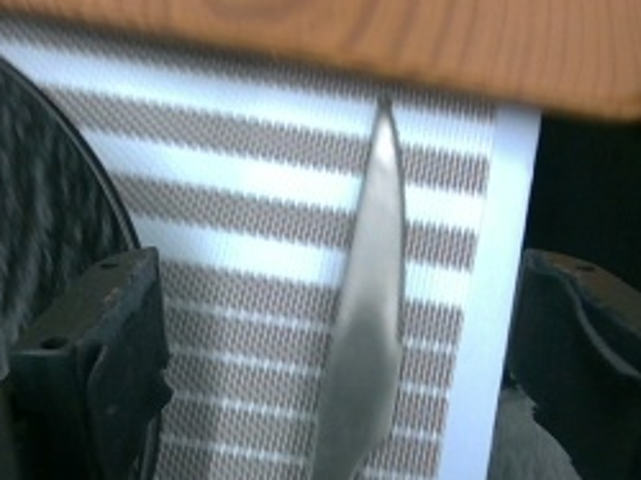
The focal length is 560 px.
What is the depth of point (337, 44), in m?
0.163
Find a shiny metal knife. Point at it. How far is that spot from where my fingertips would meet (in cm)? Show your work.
Where the fingertips would meet: pixel (349, 318), depth ≈ 11.2 cm
Shiny metal knife: pixel (357, 388), depth ≈ 15.9 cm
Ahead = object depth - fingertip depth = 15.9 - 11.2 = 4.7 cm
Right of the fingertips ≈ 0.7 cm
Down from the fingertips ≈ 2.1 cm
Total distance = sqrt(ahead^2 + right^2 + down^2) = sqrt(4.7^2 + 0.7^2 + 2.1^2) = 5.2 cm
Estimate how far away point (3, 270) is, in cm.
15.2
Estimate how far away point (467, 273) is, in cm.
16.3
